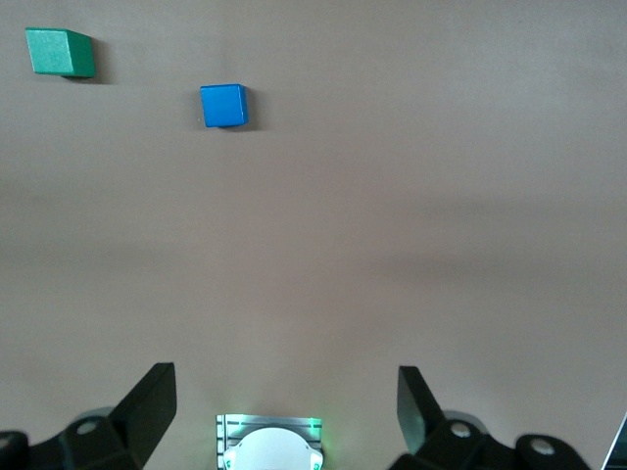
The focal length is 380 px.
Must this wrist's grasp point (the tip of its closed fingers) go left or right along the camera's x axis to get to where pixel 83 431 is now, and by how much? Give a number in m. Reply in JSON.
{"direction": "left", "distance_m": 0.051}

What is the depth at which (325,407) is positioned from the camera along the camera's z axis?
0.703 meters

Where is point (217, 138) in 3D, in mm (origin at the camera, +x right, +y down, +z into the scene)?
(-138, -138, 534)

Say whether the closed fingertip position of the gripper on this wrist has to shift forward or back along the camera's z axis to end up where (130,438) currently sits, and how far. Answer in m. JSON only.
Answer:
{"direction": "back", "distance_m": 0.051}

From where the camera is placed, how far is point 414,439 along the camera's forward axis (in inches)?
4.88

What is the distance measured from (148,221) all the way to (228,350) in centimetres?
25.6

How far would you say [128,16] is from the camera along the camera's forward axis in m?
0.480

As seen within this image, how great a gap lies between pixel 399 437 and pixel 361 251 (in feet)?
1.316

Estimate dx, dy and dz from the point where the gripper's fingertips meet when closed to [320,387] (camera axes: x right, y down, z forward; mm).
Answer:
(20, 214, 522)

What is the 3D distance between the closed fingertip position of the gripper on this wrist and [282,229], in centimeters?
42.6

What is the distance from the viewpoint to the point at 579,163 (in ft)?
1.829

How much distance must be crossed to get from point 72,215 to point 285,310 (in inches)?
14.07

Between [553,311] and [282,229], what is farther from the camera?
[553,311]

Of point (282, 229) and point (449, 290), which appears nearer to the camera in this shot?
point (282, 229)

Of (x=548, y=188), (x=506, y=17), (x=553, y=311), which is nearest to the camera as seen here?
(x=506, y=17)

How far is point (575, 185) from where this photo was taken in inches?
22.40

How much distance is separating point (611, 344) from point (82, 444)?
0.831 m

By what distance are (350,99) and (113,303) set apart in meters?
0.493

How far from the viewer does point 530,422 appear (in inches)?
28.63

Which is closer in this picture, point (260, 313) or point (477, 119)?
point (477, 119)

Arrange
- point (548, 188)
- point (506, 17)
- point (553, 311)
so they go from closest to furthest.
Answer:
point (506, 17) < point (548, 188) < point (553, 311)

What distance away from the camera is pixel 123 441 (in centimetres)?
11.0

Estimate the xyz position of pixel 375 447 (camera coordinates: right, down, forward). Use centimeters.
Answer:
(11.7, 41.6, 74.0)

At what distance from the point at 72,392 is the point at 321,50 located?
71.5 centimetres

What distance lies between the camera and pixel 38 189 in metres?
0.552

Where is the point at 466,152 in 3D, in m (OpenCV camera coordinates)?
(0.219, -0.123, 0.549)

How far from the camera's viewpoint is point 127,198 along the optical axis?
1.837 ft
